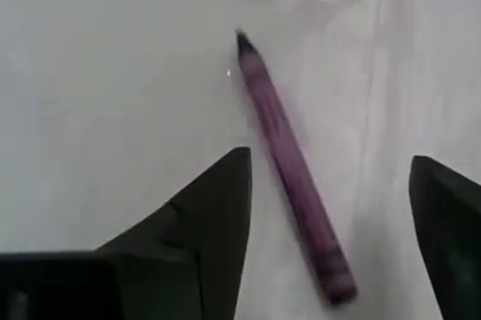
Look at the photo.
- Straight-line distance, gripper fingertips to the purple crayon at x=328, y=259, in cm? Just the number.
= 2.6
